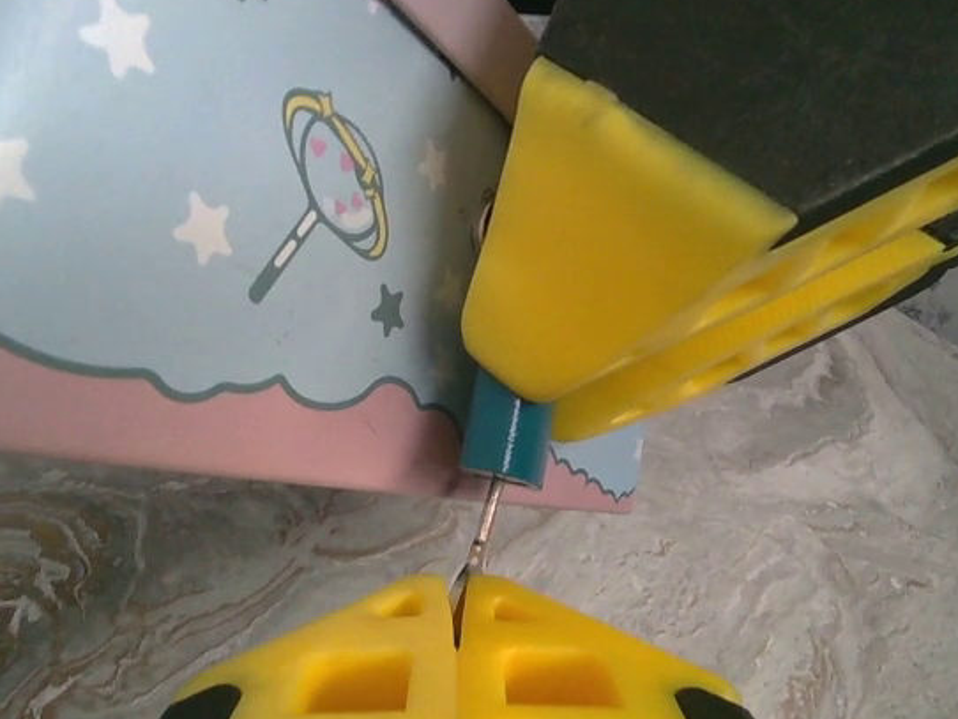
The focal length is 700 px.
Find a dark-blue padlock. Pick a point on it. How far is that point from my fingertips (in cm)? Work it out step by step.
Where the fingertips would meet: pixel (449, 612), depth ~ 9.3 cm
Dark-blue padlock: pixel (504, 431), depth ~ 9.1 cm
Forward = object depth - fingertip depth = 9.1 - 9.3 = -0.2 cm
Right of the fingertips ~ 0.7 cm
Down from the fingertips ~ -2.5 cm
Straight-line distance = sqrt(forward**2 + right**2 + down**2) = sqrt((-0.2)**2 + 0.7**2 + (-2.5)**2) = 2.6 cm
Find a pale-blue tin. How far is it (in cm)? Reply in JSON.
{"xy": [138, 179], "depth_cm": 6.2}
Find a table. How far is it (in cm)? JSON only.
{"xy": [85, 585], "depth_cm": 18.4}
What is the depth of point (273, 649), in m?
0.07
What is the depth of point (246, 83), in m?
0.07
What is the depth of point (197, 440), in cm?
6.9
